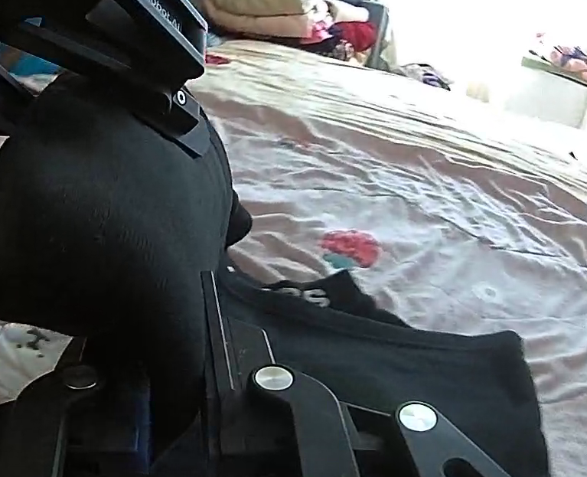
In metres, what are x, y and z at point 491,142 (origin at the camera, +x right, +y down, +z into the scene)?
(0.475, -0.201, 1.019)

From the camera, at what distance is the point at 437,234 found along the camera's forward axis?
50.9 centimetres

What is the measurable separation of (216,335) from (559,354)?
0.37 metres

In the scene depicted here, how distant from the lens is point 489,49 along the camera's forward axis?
251.5 centimetres

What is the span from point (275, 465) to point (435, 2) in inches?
116.09

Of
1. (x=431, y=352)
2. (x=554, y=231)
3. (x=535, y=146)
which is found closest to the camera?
(x=431, y=352)

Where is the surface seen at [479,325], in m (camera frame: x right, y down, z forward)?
(0.164, 0.078, 0.383)

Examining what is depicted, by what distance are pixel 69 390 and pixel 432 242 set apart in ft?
1.51

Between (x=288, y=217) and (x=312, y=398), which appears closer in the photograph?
(x=312, y=398)

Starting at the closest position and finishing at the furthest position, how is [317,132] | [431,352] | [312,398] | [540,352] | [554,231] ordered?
1. [312,398]
2. [431,352]
3. [540,352]
4. [554,231]
5. [317,132]

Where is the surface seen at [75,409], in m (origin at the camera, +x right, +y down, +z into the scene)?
(-0.035, 0.030, 0.070)

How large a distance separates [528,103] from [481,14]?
0.59 metres

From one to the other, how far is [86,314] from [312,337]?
243 millimetres

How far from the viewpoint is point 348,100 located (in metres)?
1.09

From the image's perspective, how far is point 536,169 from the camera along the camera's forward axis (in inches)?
35.28

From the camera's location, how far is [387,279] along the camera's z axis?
16.38 inches

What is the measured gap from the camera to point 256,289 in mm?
329

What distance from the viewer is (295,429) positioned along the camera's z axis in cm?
7.0

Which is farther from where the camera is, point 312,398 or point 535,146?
point 535,146

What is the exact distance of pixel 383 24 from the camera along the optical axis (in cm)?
245.7

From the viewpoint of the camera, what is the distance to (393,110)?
3.588 feet

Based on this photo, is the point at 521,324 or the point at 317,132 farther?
the point at 317,132

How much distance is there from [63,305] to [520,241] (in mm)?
561
